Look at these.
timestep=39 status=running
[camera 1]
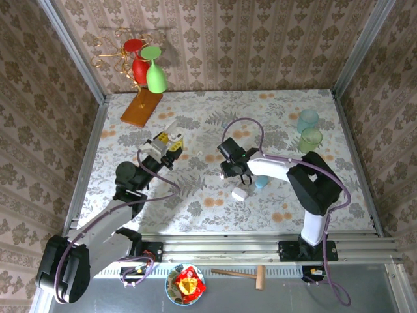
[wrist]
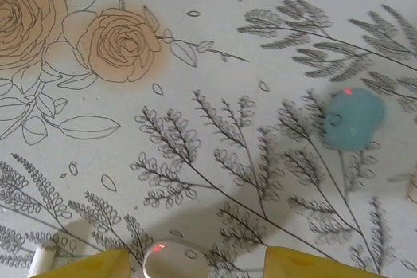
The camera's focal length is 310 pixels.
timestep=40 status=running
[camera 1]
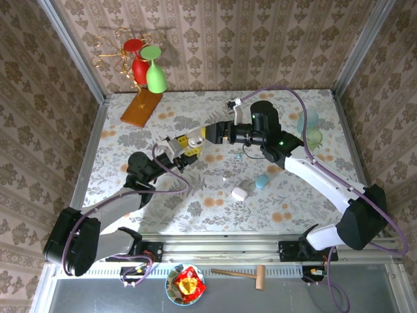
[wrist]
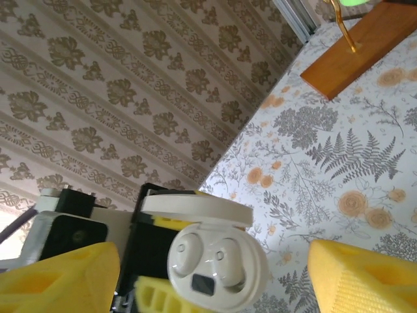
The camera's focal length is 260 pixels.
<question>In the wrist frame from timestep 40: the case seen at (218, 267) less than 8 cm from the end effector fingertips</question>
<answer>yes</answer>
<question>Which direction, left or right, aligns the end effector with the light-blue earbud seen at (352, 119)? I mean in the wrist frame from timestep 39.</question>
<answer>right</answer>
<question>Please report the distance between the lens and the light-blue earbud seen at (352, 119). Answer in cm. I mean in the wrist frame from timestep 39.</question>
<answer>9.8 cm</answer>
